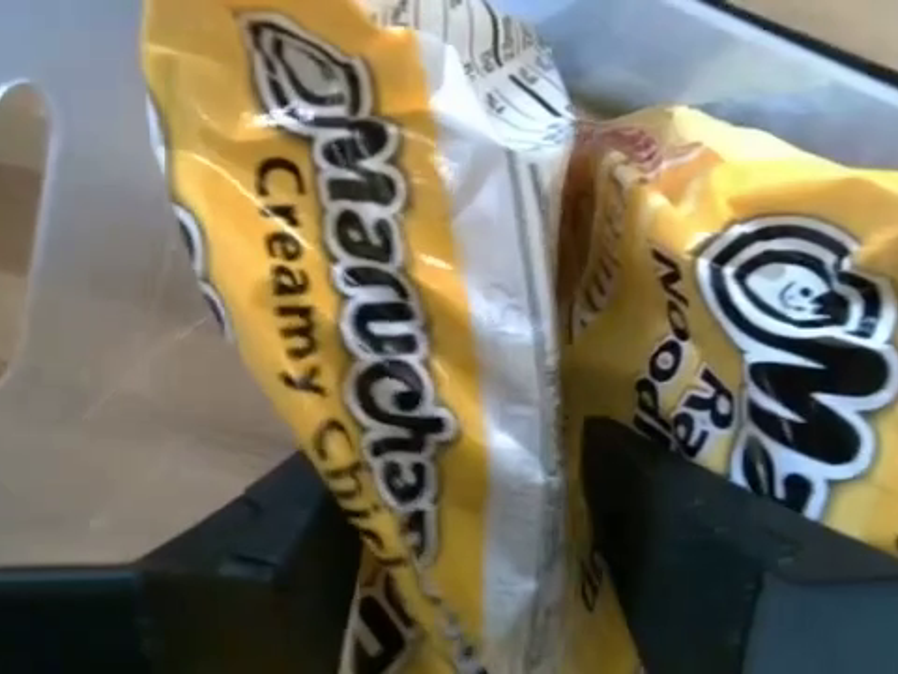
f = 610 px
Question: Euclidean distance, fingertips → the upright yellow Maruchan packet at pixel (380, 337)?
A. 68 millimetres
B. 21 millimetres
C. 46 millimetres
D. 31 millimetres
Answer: C

